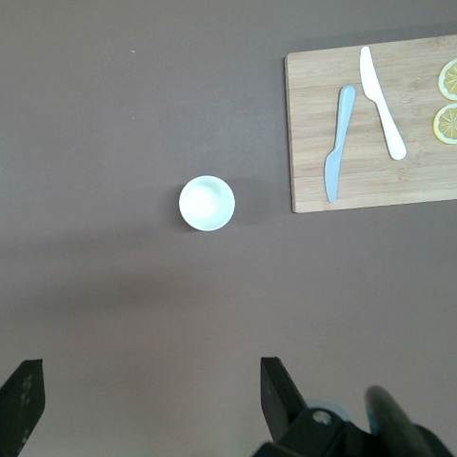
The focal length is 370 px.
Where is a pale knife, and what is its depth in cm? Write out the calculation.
Position in the image: (397, 149)
Edges: (359, 52), (399, 159)
Apparent size = √((399 − 359)² + (159 − 52)²) = 114 px
Actual size ≈ 17.2 cm
Distance = focal length × actual size ÷ apparent size = 370 × 17.2 ÷ 114 = 55.8 cm
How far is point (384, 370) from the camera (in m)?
0.620
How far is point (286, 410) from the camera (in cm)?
11.3
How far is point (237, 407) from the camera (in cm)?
63.8
